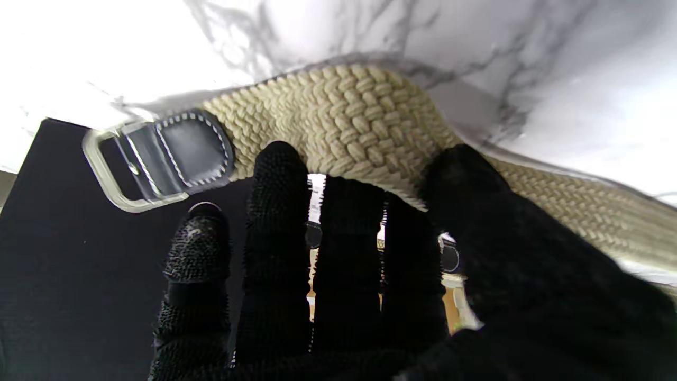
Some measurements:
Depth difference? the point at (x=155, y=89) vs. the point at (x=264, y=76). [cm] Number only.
2.1
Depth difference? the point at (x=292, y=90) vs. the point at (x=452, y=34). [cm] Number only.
2.6
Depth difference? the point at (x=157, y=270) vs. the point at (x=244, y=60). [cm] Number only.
7.6
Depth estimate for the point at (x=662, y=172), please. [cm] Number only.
11.2
